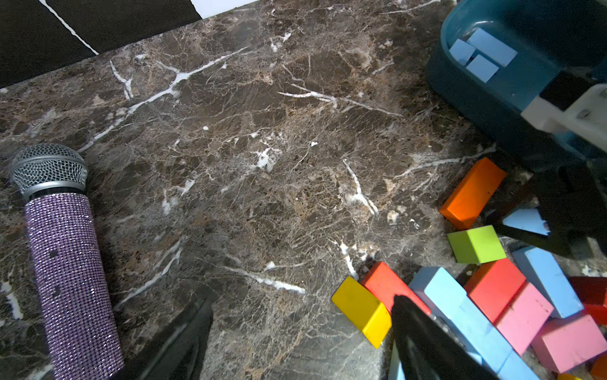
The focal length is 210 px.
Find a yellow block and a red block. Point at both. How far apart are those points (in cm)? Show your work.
Yellow block: at (363, 309), depth ≈ 18.8 cm
Red block: at (382, 282), depth ≈ 20.3 cm
Difference across the image ≈ 2.8 cm
Depth difference = 20.3 − 18.8 = 1.5 cm
Total distance = √(difference across the image² + depth difference²) = √(2.8² + 1.5²) = 3.2 cm
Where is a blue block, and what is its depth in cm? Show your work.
Position in the image: (435, 287)
Edge pixels: (425, 303), (452, 277)
Apparent span = √((452 − 425)² + (303 − 277)²) = 37 px
Actual span ≈ 3.3 cm
Depth = focal length × actual span / apparent span = 210 × 3.3 / 37 = 18.7 cm
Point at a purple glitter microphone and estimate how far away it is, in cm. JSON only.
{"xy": [49, 169], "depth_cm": 19.2}
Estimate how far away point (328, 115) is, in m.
0.281
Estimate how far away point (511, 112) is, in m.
0.238
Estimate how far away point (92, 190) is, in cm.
23.2
